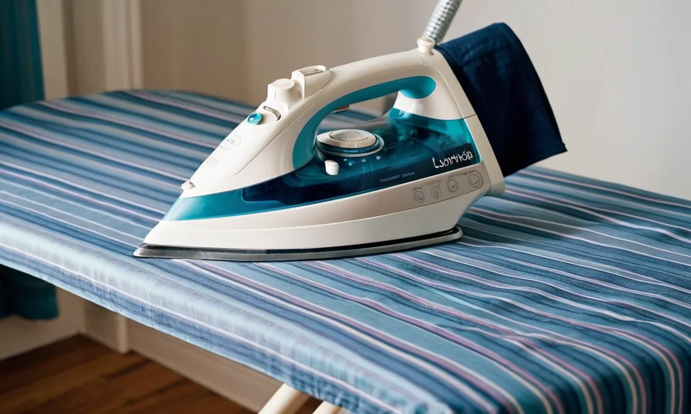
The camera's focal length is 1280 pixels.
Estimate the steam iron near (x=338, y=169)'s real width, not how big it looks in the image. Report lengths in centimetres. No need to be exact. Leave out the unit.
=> 14
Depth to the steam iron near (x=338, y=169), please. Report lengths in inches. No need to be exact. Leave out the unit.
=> 37
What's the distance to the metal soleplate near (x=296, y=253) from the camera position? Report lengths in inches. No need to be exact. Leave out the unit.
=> 36
